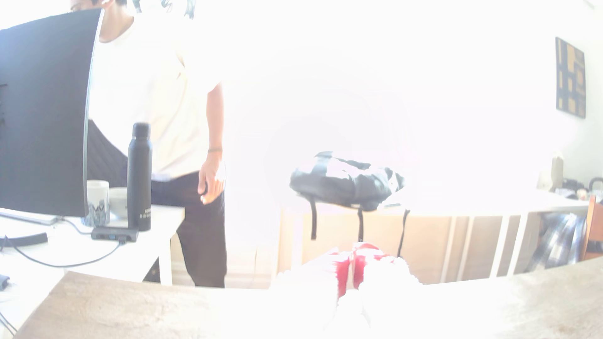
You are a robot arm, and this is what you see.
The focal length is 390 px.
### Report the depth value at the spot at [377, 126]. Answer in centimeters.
162.7 cm

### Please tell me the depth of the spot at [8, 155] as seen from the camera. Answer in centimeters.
47.9 cm

